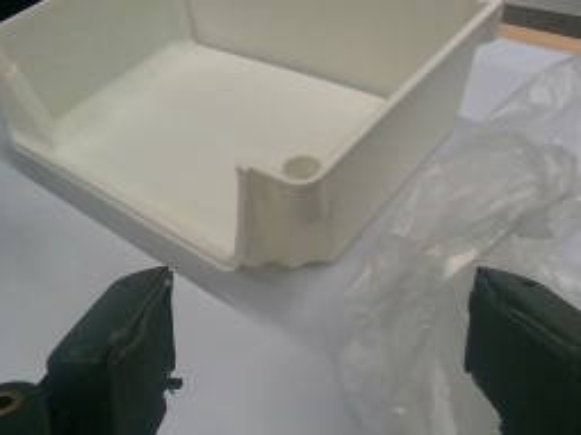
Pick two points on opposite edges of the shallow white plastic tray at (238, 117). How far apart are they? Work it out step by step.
Actual span: about 29.8 cm
Opposite edges: (7, 134), (445, 134)
Span in the image = 445 - 7 = 438 px
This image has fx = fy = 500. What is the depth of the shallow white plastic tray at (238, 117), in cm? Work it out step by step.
Depth = focal length * actual span / span in the image = 500 * 29.8 / 438 = 34.0 cm
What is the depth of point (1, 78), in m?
0.332
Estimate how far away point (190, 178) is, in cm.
33.5
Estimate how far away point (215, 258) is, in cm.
25.1
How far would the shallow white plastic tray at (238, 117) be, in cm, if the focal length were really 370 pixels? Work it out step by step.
Depth = focal length * actual span / span in the image = 370 * 29.8 / 438 = 25.2 cm
